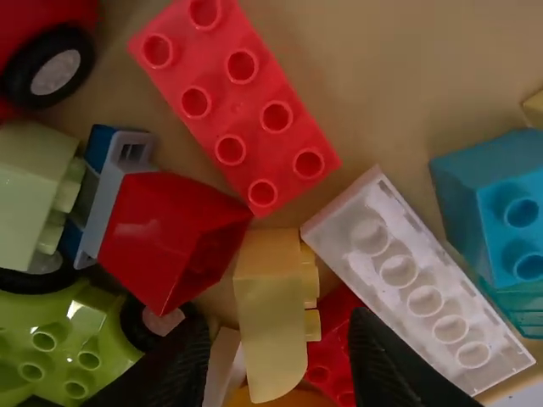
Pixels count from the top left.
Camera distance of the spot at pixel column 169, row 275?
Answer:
approx. 9.3cm
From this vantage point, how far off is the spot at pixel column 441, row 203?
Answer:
approx. 11.4cm
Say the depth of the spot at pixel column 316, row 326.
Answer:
approx. 10.4cm
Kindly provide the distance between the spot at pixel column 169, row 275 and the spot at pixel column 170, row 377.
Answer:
approx. 3.4cm
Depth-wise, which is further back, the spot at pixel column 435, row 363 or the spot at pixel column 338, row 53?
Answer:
the spot at pixel column 435, row 363
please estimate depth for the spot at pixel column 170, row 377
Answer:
approx. 6.3cm
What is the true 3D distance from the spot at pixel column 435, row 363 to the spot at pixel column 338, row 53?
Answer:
approx. 11.7cm
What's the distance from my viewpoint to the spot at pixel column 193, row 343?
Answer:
approx. 7.7cm
